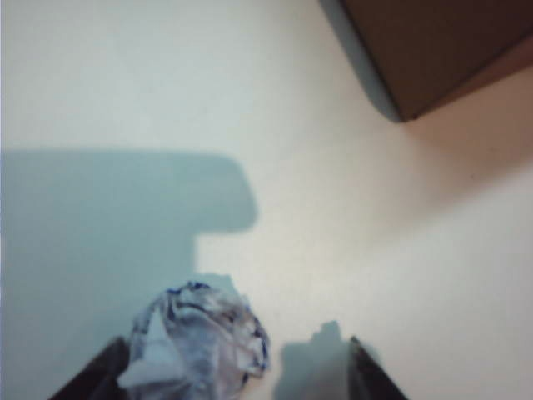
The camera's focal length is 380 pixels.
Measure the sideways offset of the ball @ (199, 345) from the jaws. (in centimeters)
left: 0.8 centimeters
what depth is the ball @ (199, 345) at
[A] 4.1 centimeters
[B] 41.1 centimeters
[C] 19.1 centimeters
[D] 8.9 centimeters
D
